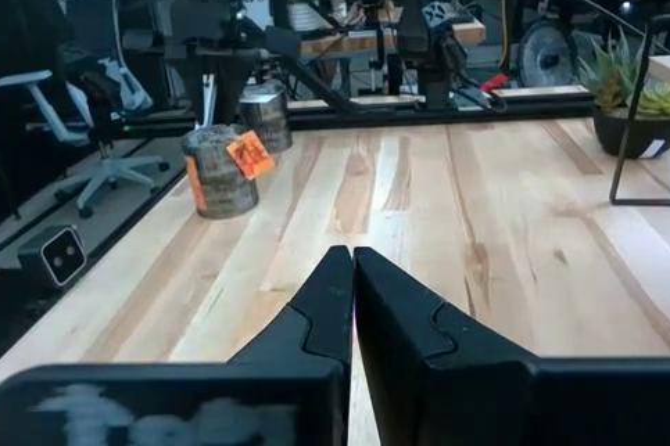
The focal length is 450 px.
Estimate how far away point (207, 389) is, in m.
0.03
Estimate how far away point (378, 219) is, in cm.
48.4
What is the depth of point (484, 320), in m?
0.34
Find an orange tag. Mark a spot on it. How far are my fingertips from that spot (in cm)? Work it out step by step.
Where the fingertips would meet: at (360, 270), depth ≈ 10.9 cm
Orange tag: at (246, 148), depth ≈ 49.9 cm
Forward = object depth − fingertip depth = 49.9 − 10.9 = 39.0 cm
Right of the fingertips ≈ -8.8 cm
Down from the fingertips ≈ -6.8 cm
Distance = √(forward² + right² + down²) = √(39.0² + (-8.8)² + (-6.8)²) = 40.6 cm
